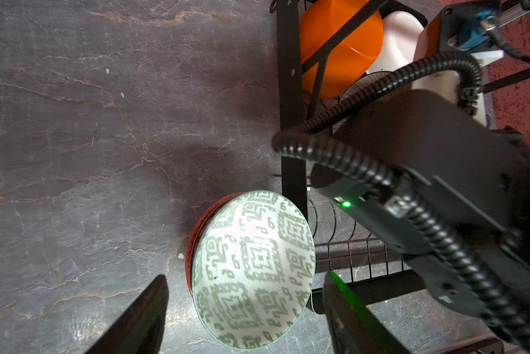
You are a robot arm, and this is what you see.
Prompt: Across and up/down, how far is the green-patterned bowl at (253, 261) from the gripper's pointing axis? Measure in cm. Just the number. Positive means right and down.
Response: (+0.8, +10.2)

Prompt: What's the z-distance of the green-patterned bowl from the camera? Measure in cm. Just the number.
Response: 22.7

